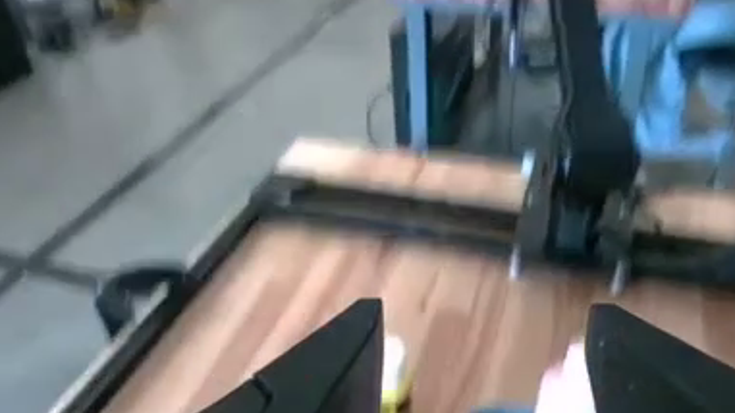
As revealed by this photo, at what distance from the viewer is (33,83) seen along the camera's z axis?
3260 mm

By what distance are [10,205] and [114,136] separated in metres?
0.537

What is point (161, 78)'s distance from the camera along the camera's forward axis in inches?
128.05

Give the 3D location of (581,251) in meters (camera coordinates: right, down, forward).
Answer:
(0.224, 0.047, 0.631)

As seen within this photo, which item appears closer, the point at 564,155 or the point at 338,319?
the point at 338,319

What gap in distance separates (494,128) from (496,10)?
729mm

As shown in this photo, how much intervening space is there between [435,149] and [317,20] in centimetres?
214.0

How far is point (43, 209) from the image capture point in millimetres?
2350

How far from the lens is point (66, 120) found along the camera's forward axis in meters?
2.925

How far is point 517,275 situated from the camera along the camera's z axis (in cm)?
64.9

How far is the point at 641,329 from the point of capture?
0.291 feet

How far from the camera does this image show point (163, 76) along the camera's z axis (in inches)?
128.89

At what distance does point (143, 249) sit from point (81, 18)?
2.497 metres

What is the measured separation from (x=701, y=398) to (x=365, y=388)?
4.4 centimetres

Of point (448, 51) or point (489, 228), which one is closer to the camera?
point (489, 228)

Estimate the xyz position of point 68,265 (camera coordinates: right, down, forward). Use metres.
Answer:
(-0.937, 0.189, 2.069)

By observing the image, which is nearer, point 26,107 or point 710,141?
point 710,141

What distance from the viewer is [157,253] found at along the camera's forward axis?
6.857 ft

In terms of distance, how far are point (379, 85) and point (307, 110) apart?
39.8 cm

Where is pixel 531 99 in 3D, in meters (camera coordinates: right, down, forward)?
(0.655, -0.424, 2.444)

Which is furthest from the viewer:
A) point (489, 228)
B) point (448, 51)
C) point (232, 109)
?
point (232, 109)

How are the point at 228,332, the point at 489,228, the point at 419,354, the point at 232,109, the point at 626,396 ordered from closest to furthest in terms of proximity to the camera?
the point at 626,396 → the point at 419,354 → the point at 228,332 → the point at 489,228 → the point at 232,109

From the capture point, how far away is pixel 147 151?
2652 millimetres
